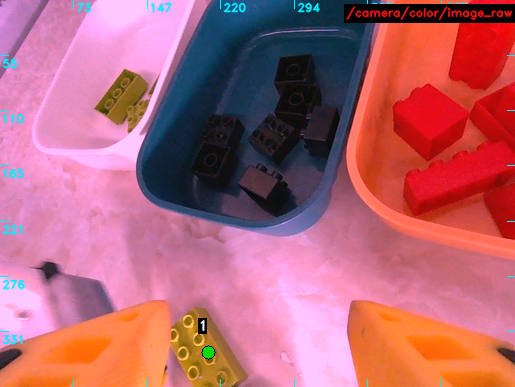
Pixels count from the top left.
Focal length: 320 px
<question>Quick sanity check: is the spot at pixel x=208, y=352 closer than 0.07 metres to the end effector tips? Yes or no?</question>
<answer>No</answer>
